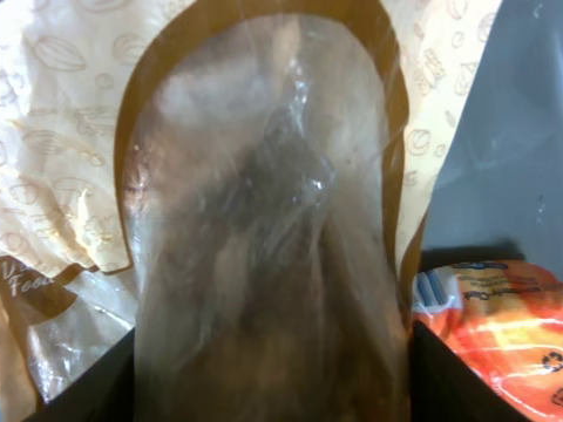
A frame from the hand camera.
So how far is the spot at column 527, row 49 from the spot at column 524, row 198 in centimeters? 3.8 centimeters
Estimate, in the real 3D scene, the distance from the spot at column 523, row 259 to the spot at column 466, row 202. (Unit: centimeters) 2.5 centimeters
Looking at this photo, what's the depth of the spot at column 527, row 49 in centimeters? 9.4 centimeters
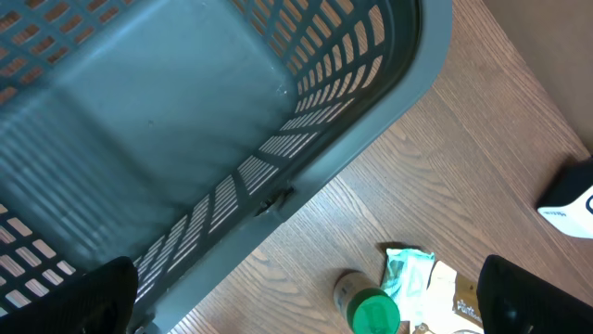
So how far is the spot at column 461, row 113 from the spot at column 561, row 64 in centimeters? 17.3 centimeters
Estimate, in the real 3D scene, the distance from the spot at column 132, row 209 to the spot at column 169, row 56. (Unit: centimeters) 20.1 centimeters
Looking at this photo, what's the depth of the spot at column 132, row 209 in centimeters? 38.1 centimeters
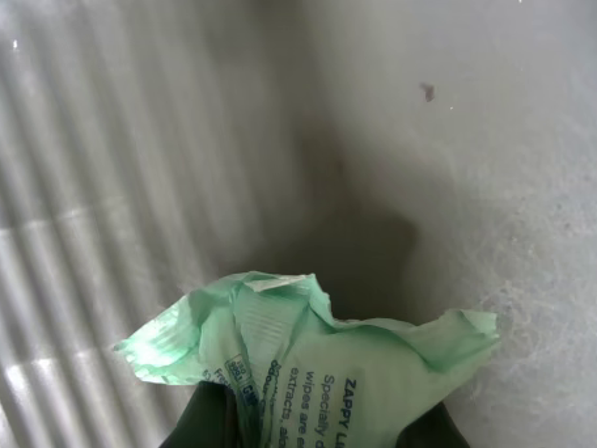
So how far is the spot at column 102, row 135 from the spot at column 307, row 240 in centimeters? 5.6 centimeters
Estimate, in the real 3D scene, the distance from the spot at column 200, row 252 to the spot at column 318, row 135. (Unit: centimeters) 4.1 centimeters
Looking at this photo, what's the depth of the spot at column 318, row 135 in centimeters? 9.6 centimeters
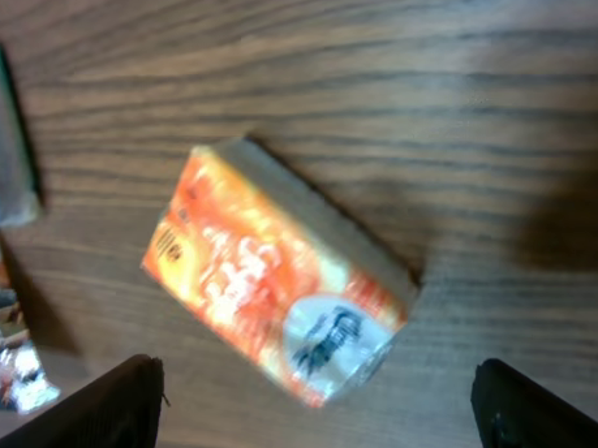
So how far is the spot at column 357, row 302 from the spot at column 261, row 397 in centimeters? 8.8 centimeters
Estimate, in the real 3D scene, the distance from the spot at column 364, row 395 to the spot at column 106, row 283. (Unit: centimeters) 12.4 centimeters
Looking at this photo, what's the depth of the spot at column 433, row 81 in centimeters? 10.6 centimeters
